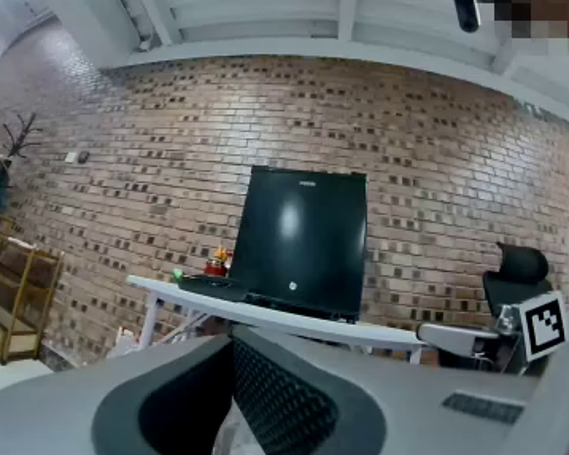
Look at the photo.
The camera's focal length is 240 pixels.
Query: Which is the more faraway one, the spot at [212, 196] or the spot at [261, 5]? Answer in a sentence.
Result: It would be the spot at [261, 5].
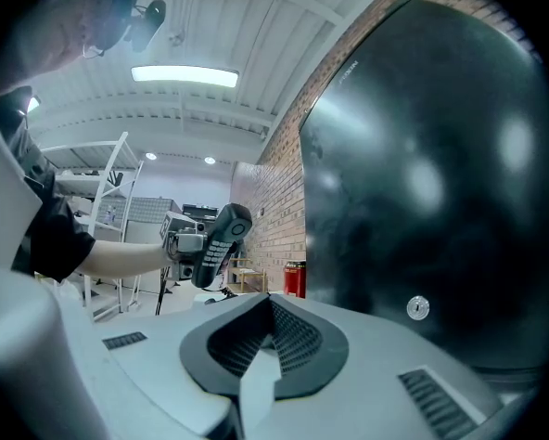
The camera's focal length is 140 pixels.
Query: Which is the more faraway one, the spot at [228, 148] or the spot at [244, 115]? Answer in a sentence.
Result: It would be the spot at [228, 148].
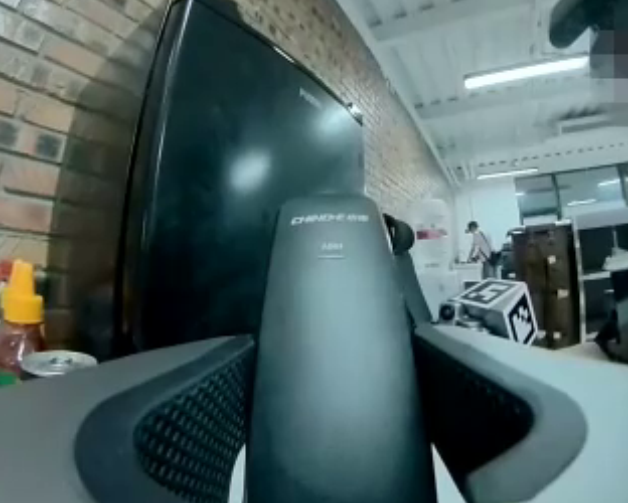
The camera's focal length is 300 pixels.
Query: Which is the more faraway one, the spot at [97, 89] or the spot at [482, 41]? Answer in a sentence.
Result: It would be the spot at [482, 41].
